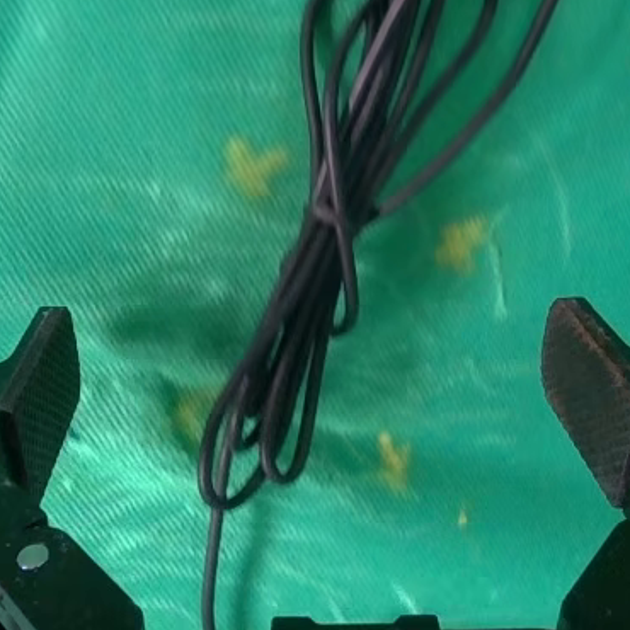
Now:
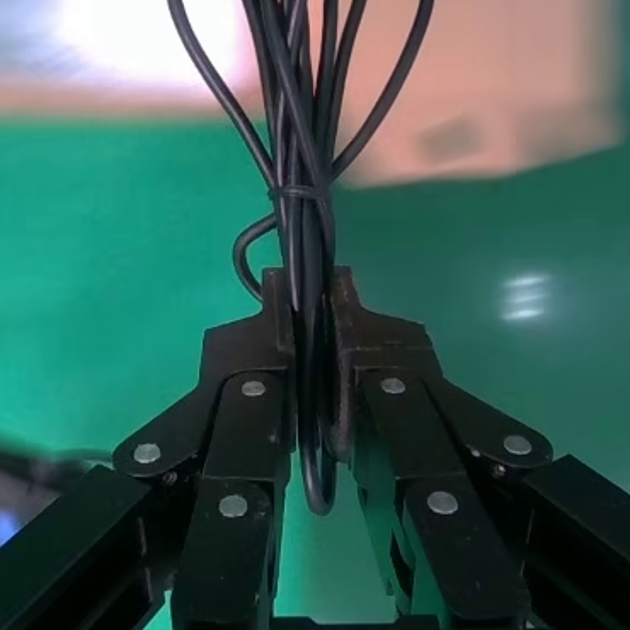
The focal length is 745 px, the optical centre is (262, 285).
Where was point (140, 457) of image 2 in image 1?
on the gripper
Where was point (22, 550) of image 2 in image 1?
on the gripper
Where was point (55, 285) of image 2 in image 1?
out of view
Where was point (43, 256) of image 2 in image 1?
out of view
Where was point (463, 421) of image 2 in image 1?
on the gripper
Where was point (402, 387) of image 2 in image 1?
on the gripper
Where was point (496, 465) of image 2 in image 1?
on the gripper
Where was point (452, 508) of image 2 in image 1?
on the gripper
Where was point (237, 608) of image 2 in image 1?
on the gripper
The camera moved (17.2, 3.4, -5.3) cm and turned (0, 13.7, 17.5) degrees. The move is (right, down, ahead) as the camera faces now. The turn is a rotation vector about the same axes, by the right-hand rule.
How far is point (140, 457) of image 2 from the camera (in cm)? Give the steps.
Same point in image 1: it moves with the camera, so can't triangulate
Depth: about 10.1 cm
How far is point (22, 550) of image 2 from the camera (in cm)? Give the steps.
Same point in image 1: it moves with the camera, so can't triangulate
Depth: about 8.4 cm
